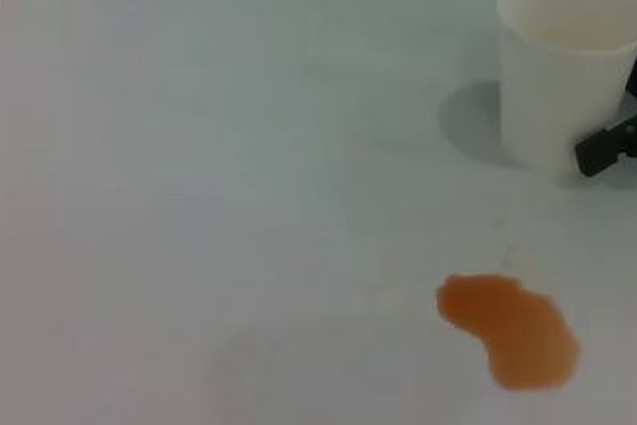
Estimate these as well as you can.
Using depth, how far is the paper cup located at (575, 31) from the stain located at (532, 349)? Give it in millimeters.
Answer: Approx. 166 millimeters.
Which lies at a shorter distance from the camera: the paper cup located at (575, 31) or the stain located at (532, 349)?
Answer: The stain.
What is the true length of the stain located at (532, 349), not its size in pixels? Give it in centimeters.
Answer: Approx. 6.3 centimeters.
